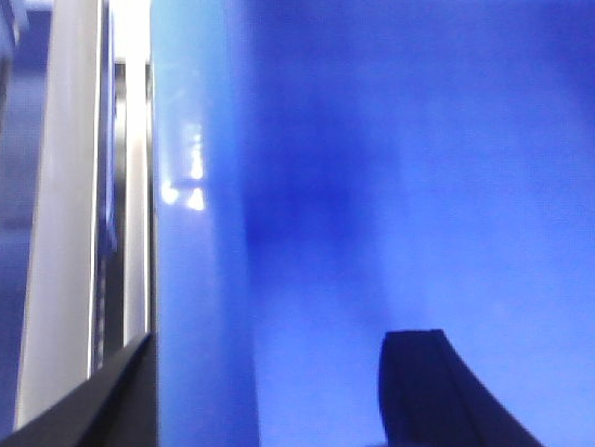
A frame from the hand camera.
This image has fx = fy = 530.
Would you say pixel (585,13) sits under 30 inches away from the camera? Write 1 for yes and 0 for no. 1
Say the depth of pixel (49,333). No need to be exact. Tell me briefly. Pixel (49,333) lies at roughly 29 centimeters from the camera.
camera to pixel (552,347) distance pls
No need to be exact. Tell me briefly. Pixel (552,347) has a depth from the camera of 27 centimeters.
